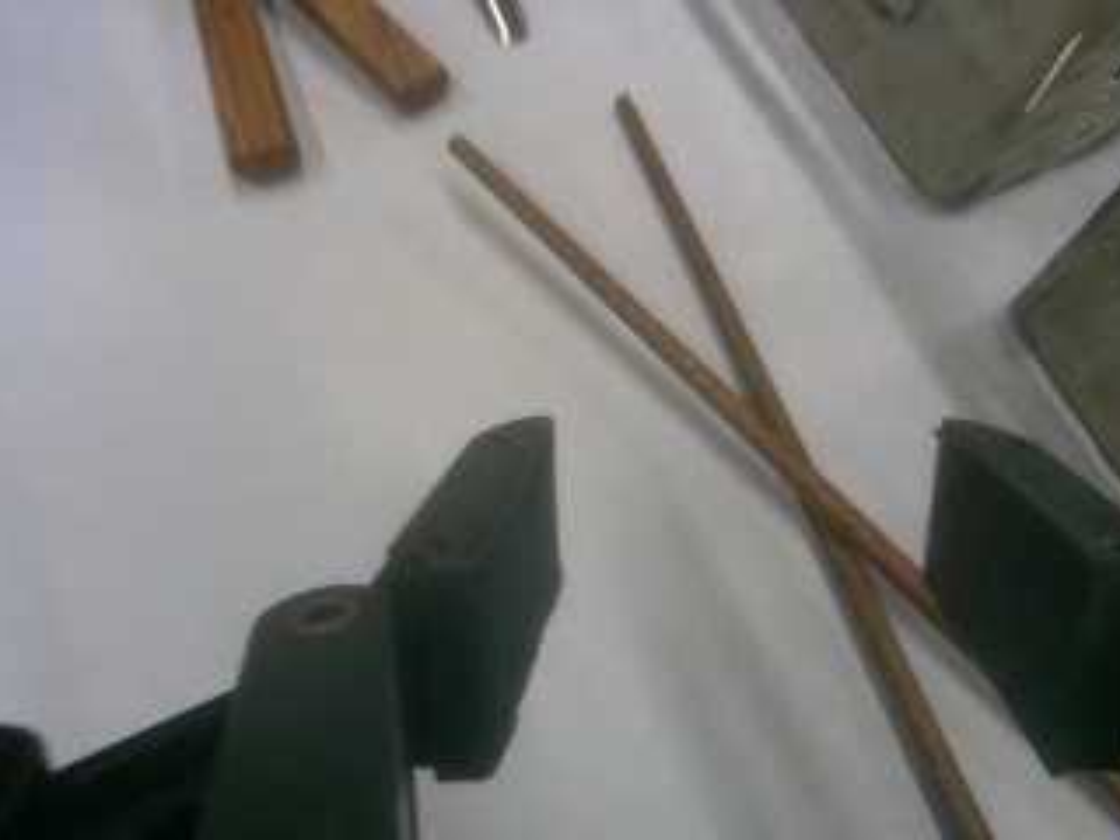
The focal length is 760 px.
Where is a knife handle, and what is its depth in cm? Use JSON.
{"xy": [260, 148], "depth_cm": 18.0}
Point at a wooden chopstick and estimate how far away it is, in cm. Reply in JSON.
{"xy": [915, 705], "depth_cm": 15.4}
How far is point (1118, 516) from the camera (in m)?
0.074
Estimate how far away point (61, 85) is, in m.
0.195
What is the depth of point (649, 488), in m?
0.169
